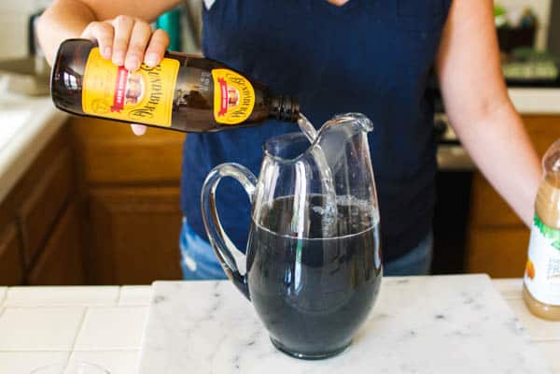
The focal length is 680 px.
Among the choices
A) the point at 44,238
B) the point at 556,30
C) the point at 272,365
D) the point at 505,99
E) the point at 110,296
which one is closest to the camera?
the point at 272,365

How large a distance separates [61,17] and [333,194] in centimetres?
43

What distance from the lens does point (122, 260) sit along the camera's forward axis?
6.41 feet

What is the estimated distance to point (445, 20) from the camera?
931 mm

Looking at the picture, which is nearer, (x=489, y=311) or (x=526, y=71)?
(x=489, y=311)

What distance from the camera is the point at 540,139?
1.78 meters

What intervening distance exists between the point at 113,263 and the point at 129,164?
0.31m

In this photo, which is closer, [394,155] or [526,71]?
[394,155]

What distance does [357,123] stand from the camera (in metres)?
0.61

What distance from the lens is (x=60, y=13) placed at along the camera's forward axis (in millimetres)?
820

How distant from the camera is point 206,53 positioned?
3.14 feet

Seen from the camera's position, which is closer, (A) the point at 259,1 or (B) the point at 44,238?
(A) the point at 259,1

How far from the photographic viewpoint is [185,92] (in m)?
0.66

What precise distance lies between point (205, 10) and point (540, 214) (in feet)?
1.67

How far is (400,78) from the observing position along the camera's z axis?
94cm

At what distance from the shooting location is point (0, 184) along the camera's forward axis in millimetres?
1263

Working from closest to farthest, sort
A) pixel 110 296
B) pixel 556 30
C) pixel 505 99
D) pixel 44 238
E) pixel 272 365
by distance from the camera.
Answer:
pixel 272 365 → pixel 110 296 → pixel 505 99 → pixel 44 238 → pixel 556 30

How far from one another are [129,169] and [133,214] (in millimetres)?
133

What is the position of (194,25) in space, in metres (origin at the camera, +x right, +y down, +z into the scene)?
(-0.27, -0.50, 2.12)

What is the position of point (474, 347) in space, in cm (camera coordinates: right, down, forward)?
(18, 15, 64)

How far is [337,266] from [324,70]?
0.42m

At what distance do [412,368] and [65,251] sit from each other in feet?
4.36

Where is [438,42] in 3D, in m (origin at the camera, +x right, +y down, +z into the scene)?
(0.22, -0.20, 0.94)
